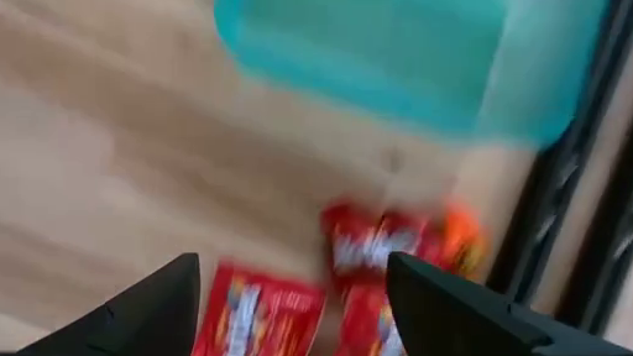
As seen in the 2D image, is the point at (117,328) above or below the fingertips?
below
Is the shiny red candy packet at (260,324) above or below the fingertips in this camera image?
below
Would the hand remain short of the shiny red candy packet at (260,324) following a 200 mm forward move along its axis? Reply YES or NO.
NO
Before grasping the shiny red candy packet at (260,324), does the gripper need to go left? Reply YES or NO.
YES
